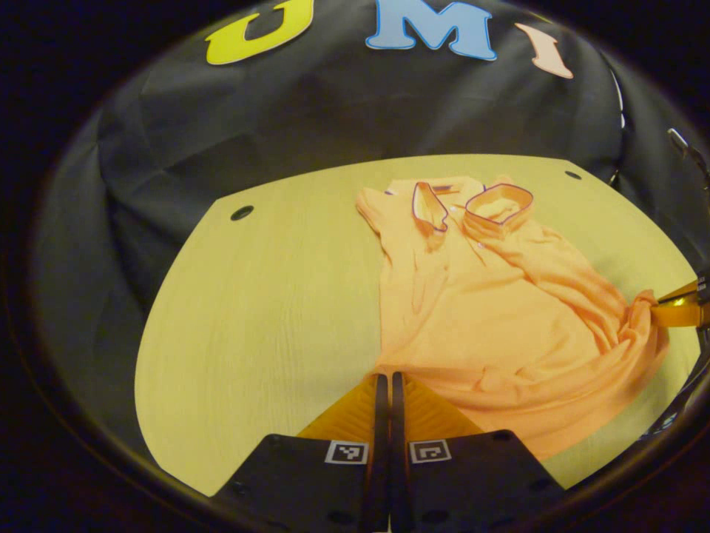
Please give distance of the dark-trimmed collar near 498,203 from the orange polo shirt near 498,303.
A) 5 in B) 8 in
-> B)
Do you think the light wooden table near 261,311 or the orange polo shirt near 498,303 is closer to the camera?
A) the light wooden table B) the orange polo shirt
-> B)
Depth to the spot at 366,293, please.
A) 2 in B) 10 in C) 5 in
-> B)
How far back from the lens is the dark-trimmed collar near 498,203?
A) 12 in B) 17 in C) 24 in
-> A)
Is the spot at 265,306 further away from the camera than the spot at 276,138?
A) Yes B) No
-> B)
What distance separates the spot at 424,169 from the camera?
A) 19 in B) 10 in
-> A)
